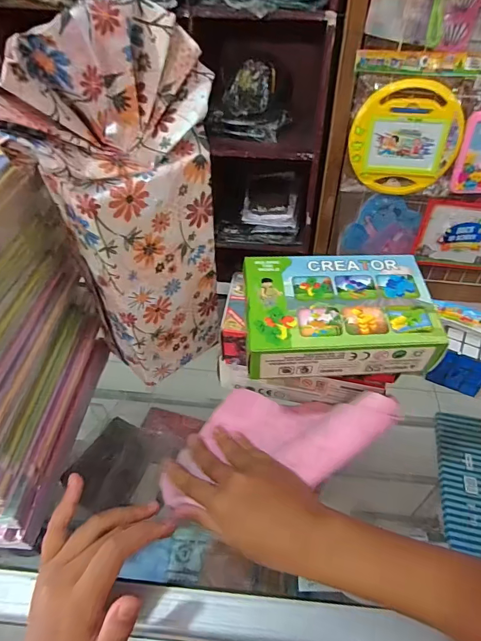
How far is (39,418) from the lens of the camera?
0.328 meters

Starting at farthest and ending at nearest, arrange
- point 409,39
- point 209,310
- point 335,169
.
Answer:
point 335,169 → point 409,39 → point 209,310

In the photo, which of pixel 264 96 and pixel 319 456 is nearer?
pixel 319 456

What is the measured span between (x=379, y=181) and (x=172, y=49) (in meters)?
1.020

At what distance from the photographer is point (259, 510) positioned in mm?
290

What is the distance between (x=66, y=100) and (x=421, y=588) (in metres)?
0.390

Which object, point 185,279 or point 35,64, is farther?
point 185,279

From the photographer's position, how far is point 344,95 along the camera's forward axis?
1.071 m

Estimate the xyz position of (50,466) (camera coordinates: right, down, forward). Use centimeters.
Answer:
(-16.0, 12.4, 34.1)

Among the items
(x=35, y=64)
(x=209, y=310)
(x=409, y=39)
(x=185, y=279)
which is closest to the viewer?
(x=35, y=64)

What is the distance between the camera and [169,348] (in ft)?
1.345

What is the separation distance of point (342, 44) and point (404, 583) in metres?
1.134

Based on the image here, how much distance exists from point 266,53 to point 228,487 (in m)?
1.347

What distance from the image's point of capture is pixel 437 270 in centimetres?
135.9

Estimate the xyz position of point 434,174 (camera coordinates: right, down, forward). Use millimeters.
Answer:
(540, -402, 1111)

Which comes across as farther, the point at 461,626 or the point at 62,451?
the point at 62,451

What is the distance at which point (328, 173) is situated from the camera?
1221mm

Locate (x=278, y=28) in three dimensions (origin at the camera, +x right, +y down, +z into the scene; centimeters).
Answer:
(11.5, -84.3, 122.0)

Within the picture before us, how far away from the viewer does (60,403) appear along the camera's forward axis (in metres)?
0.359

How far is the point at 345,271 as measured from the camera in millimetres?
333

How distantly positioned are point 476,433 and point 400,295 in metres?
0.433

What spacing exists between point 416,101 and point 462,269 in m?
0.584

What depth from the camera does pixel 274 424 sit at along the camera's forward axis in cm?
37.5
